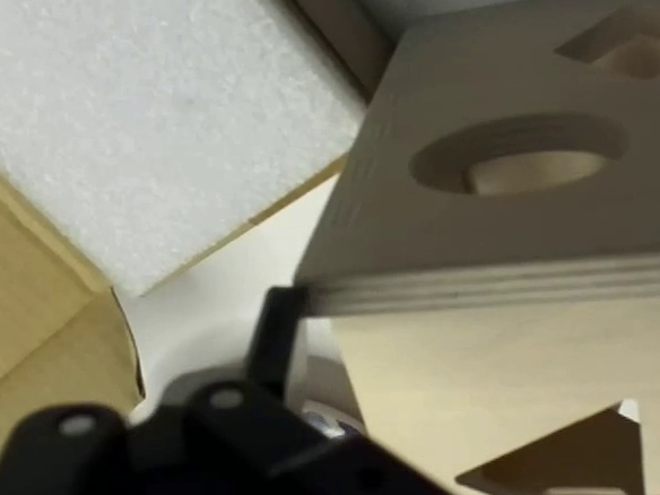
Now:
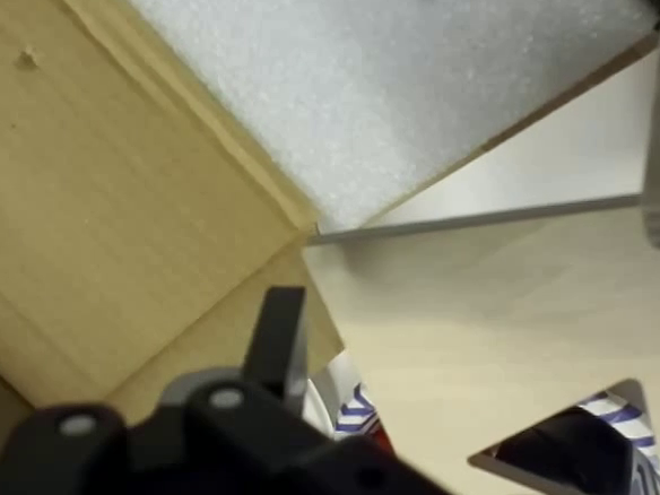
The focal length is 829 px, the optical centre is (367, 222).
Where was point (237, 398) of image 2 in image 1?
on the gripper
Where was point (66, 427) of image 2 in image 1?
on the gripper
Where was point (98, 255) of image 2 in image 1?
out of view
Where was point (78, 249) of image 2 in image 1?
out of view
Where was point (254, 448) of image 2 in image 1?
on the gripper
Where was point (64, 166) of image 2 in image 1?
out of view
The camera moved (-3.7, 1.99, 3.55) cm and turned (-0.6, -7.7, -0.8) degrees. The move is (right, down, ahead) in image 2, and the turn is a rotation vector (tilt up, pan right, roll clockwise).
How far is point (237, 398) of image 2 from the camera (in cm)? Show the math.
Match in image 1: it moves with the camera, so can't triangulate
Estimated depth ≈ 11.5 cm
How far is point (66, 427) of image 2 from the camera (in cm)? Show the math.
Match in image 1: it moves with the camera, so can't triangulate
Estimated depth ≈ 10.5 cm
